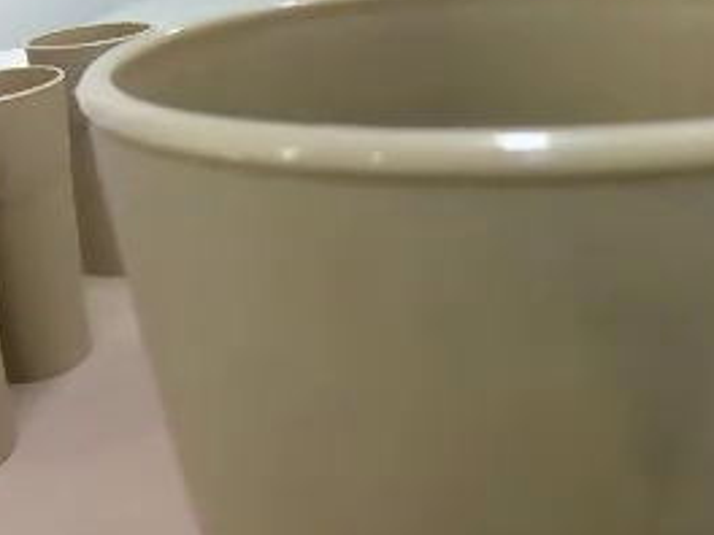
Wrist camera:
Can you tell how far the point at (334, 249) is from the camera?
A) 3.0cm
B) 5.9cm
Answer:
B
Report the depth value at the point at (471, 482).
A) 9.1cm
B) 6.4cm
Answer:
B
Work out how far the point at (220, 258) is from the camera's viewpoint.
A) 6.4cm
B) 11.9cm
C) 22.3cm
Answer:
A
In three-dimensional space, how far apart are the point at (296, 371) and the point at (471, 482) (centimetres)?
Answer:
1.4cm.
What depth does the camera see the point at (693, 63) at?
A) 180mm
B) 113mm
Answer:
B
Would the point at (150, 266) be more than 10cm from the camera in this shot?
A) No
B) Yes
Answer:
A
